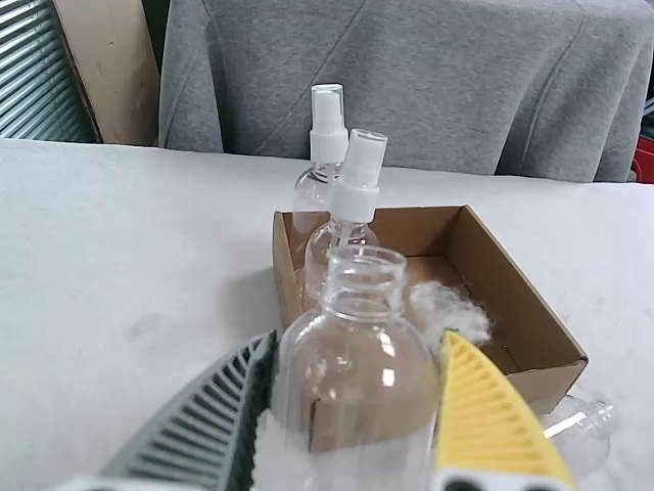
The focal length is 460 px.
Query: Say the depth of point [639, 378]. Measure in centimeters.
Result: 31.6 cm
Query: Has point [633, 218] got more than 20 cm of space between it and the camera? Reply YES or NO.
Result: YES
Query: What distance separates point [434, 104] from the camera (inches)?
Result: 18.0 in
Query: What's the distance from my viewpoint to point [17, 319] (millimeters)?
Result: 297 mm
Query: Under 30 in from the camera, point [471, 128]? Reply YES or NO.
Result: YES
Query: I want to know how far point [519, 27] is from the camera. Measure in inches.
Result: 16.4 in
